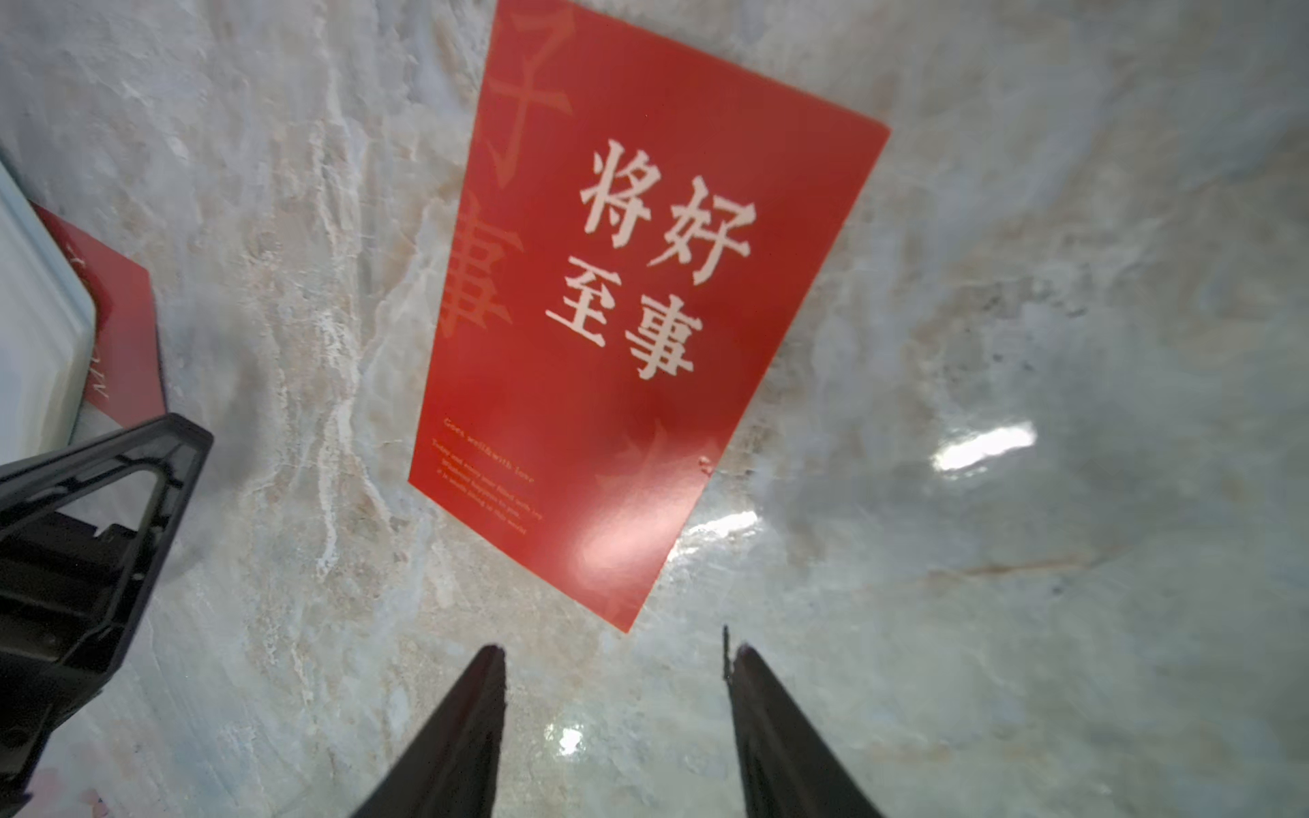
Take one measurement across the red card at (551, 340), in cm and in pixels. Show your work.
Physical size ≈ 15.1 cm
Endpoints: (459, 518), (702, 53)
Size in pixels = √((702 − 459)² + (518 − 53)²) = 525 px
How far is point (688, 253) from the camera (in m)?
0.115
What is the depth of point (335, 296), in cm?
16.2
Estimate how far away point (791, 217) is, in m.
0.104
